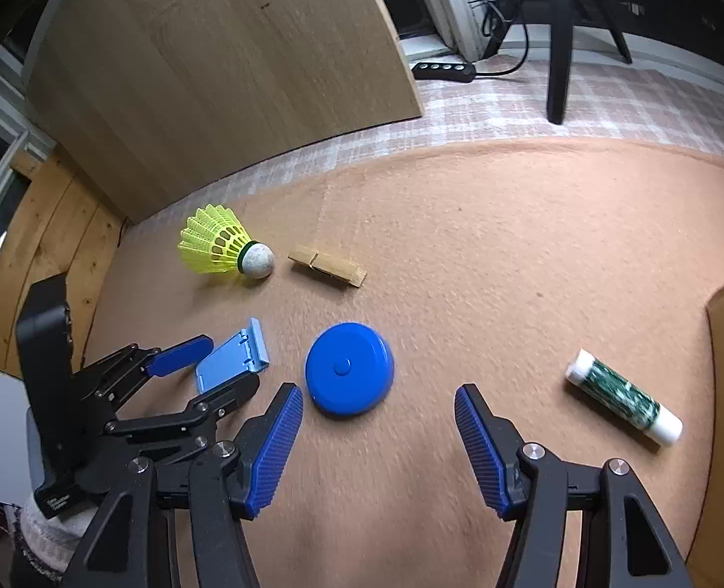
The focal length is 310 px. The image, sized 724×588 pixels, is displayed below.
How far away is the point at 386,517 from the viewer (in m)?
0.130

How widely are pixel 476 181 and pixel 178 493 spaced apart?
21.8cm

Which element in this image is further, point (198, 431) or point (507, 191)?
point (507, 191)

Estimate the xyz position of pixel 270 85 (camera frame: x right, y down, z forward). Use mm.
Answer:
(-87, -196, 232)

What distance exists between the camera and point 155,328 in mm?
292

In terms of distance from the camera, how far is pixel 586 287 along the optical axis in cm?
13.1

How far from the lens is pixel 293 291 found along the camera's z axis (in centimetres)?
21.5

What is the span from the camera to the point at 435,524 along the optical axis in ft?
0.390

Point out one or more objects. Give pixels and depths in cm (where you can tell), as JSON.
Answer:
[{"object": "power strip", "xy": [444, 69], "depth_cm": 24.2}, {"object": "dark stand leg", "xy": [558, 42]}, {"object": "green-and-white glue stick", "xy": [623, 397], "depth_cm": 9.3}]

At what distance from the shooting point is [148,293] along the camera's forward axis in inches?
13.17

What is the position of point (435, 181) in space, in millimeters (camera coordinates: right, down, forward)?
(50, -77, 198)

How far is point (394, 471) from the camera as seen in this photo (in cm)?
13.9

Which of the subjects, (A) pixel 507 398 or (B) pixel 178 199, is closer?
(A) pixel 507 398

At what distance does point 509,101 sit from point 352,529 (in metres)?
0.332

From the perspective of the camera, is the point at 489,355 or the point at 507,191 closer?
the point at 489,355

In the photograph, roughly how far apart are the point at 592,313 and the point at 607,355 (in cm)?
2.3

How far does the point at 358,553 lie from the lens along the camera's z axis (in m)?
0.126

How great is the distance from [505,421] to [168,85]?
402 millimetres
